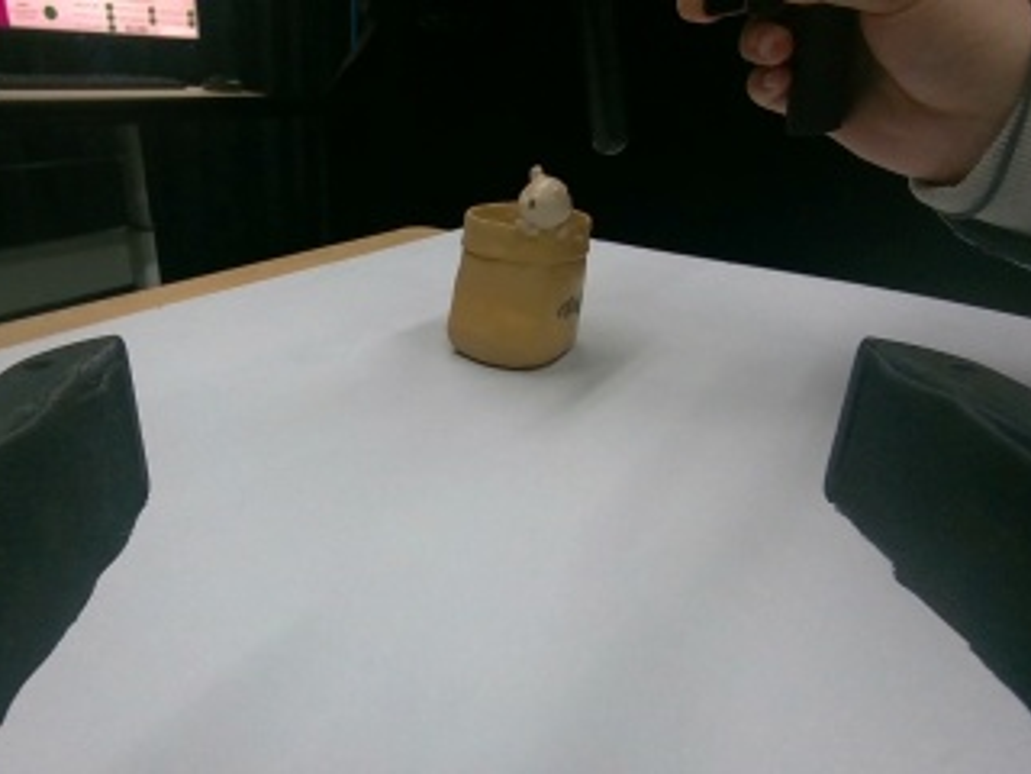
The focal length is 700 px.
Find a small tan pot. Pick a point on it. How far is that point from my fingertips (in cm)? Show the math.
Where the fingertips would meet: pixel (497, 399), depth ~ 11.2 cm
Small tan pot: pixel (520, 285), depth ~ 37.3 cm
Ahead = object depth - fingertip depth = 37.3 - 11.2 = 26.1 cm
Right of the fingertips ~ 3.5 cm
Down from the fingertips ~ -5.6 cm
Straight-line distance = sqrt(ahead**2 + right**2 + down**2) = sqrt(26.1**2 + 3.5**2 + (-5.6)**2) = 26.9 cm
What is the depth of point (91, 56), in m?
1.661
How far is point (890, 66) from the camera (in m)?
0.284
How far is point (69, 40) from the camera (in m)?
1.618
